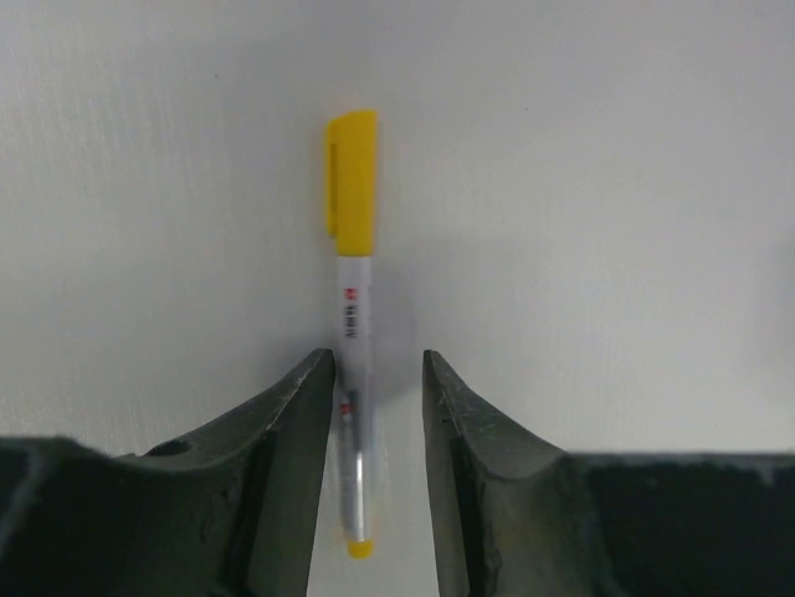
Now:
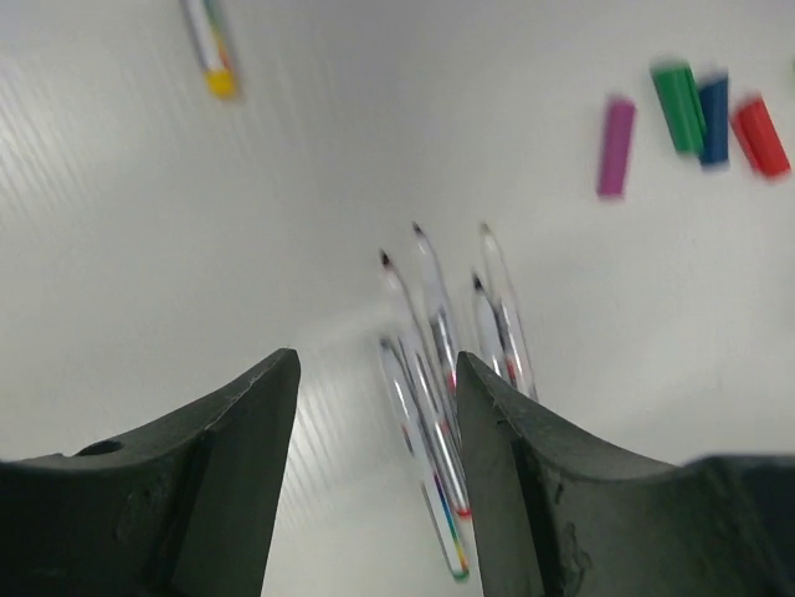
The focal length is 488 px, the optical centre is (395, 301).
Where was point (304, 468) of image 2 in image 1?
out of view
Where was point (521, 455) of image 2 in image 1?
on the gripper
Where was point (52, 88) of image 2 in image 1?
hidden
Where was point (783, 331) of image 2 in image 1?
out of view
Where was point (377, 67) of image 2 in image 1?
hidden
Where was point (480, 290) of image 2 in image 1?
out of view
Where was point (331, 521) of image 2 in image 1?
out of view
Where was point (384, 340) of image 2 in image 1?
out of view
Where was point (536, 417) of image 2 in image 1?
on the gripper
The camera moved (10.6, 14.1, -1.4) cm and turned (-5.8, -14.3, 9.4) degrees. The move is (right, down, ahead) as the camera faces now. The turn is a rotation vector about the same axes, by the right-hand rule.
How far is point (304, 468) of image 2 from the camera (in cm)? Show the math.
Match in image 1: out of view, so can't triangulate
Depth ~ 21.8 cm
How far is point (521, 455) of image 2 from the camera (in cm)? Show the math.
Match in image 1: it moves with the camera, so can't triangulate
Depth ~ 7.3 cm
